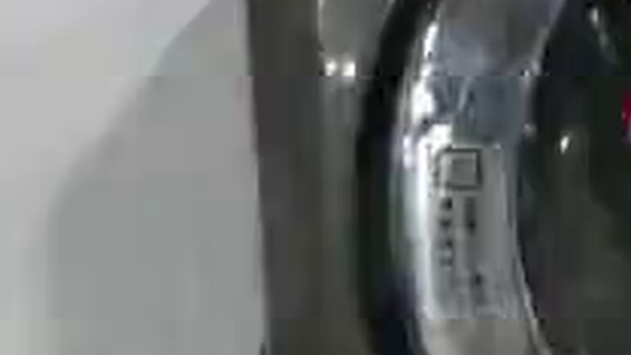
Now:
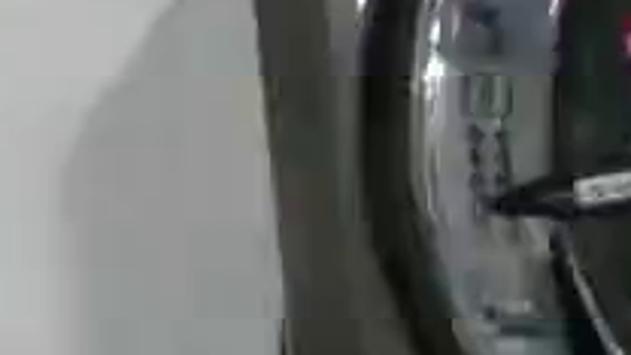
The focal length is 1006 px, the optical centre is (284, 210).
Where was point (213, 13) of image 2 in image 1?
[201, 77]
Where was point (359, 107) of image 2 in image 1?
[348, 170]
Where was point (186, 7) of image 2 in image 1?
[174, 70]
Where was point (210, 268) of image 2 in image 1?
[188, 327]
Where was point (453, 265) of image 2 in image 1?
[435, 326]
